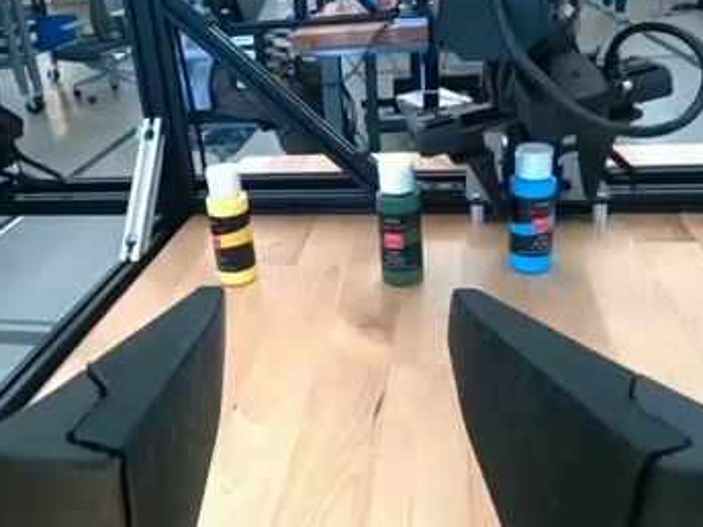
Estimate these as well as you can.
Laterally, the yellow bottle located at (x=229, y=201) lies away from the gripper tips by 5.4cm left.
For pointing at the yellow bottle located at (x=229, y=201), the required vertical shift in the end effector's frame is down.
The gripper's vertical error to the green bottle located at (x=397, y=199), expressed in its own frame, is 11.8cm down.
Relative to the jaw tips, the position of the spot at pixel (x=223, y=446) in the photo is lower.
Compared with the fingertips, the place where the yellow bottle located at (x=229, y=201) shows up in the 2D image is higher.
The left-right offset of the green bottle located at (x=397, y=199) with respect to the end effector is 7.5cm right.
